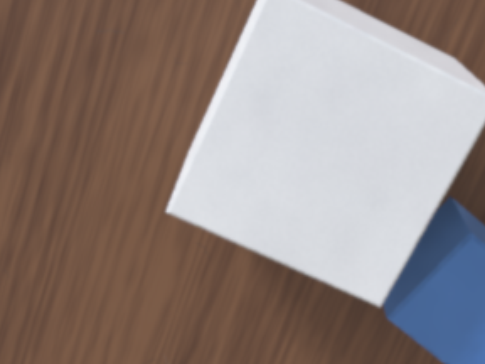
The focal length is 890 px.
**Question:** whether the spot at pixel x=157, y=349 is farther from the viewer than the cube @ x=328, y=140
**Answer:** Yes

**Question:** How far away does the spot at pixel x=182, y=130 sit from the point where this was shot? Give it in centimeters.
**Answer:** I'd say 26.9 cm.

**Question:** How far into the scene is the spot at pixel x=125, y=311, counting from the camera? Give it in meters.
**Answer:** Roughly 0.287 m.

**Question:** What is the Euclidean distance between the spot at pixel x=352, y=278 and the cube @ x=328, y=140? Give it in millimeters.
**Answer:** Around 36 mm, point to point.

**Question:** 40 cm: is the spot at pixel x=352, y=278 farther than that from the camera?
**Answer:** No

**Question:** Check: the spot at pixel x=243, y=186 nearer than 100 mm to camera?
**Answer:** No

